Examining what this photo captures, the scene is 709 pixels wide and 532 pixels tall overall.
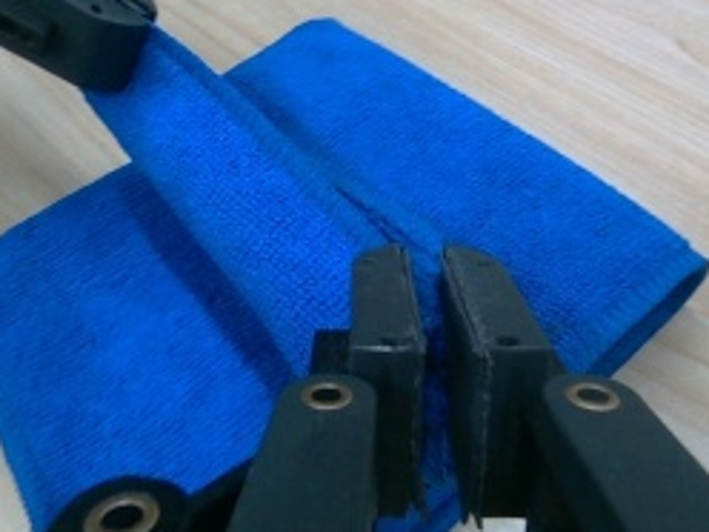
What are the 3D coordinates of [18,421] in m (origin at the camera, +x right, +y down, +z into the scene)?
(-0.076, 0.035, 0.142)

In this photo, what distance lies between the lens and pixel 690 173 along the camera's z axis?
0.611 feet

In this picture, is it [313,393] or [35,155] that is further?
[35,155]

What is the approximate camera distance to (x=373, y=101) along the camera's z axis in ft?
0.628

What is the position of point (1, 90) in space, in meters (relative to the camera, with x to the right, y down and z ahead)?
(-0.147, -0.073, 0.259)

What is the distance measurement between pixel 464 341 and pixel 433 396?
13 millimetres

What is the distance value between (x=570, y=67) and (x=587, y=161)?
0.048 metres

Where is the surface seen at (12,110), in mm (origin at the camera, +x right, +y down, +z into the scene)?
(-136, -62, 249)

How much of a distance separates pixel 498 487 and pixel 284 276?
53 mm

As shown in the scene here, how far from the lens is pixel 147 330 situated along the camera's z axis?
160 millimetres

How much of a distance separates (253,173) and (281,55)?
0.320 ft

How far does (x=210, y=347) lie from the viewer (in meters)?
0.150

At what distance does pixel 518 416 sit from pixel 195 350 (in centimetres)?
9.5

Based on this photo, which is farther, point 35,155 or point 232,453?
point 35,155

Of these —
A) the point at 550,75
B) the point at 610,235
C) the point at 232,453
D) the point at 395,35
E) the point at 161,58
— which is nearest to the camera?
the point at 232,453

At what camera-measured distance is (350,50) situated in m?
0.208

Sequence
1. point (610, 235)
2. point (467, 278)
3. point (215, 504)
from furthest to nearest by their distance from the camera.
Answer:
point (610, 235), point (467, 278), point (215, 504)

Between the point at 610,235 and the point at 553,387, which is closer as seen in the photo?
the point at 553,387

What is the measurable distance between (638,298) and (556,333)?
0.020 metres

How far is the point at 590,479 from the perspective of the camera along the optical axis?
0.057 m

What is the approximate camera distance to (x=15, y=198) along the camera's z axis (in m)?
0.218

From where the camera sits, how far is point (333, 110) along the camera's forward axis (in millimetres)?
192

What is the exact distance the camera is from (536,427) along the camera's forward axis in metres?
0.070
